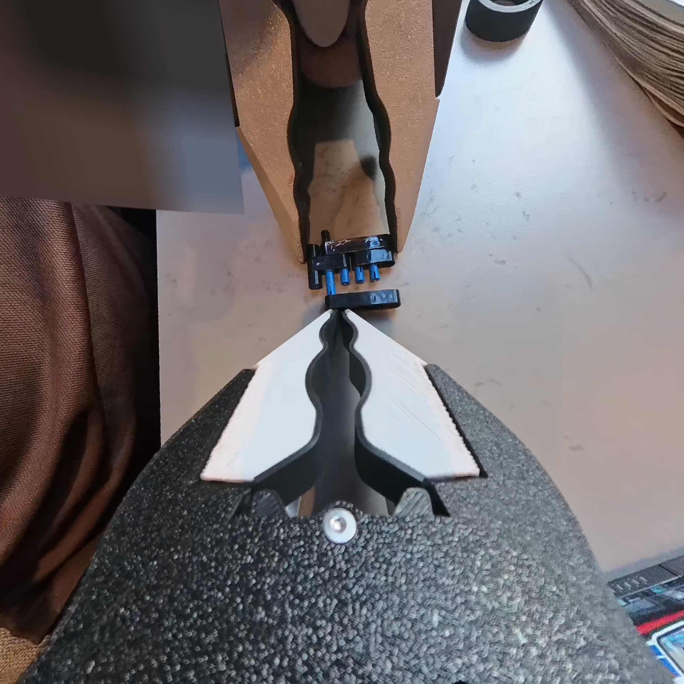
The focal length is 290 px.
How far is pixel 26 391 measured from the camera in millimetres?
149

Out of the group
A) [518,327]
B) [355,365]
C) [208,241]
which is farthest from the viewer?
[208,241]

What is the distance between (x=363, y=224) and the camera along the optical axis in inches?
6.50

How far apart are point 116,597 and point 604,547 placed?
0.174 metres

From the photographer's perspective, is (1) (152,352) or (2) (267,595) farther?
(1) (152,352)

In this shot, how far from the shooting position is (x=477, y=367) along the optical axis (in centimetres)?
14.4

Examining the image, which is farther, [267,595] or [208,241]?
[208,241]

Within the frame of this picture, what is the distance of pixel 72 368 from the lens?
164 mm

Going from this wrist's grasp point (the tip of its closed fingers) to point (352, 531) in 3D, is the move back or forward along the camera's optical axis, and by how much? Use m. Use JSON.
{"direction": "back", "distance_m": 0.101}

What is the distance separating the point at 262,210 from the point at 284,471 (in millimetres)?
156

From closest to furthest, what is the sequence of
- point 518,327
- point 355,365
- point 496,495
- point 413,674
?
point 413,674 < point 496,495 < point 355,365 < point 518,327

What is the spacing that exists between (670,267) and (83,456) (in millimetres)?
345

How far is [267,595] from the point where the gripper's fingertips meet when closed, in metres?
0.122

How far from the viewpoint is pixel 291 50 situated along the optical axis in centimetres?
10.8

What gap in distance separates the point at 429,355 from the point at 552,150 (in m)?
0.141

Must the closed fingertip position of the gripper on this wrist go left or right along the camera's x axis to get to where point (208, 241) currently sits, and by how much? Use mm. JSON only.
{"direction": "left", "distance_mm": 79}

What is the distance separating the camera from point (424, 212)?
0.164 meters

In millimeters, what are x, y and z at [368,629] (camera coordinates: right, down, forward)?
(4, 40, 40)

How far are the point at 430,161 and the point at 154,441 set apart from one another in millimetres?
283

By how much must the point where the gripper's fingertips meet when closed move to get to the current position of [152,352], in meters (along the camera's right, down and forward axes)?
(-0.146, 0.022, 0.069)

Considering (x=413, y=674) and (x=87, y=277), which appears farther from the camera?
(x=87, y=277)

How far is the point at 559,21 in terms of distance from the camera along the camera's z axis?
0.184 meters

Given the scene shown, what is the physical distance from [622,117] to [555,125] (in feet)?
0.121

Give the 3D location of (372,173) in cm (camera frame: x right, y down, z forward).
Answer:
(1.8, -10.1, 17.1)

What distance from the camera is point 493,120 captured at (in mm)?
173

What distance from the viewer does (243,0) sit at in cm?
10.1

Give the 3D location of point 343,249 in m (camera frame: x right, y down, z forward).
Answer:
(0.001, -0.050, 0.155)
